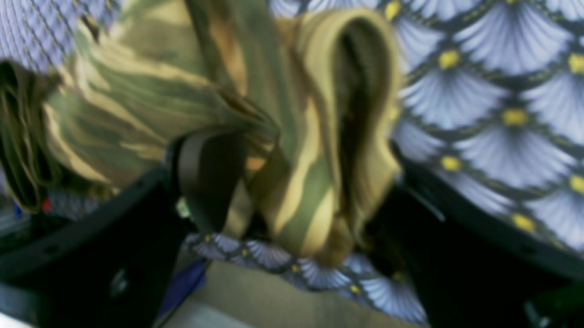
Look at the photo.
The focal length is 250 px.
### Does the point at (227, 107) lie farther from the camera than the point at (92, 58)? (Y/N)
N

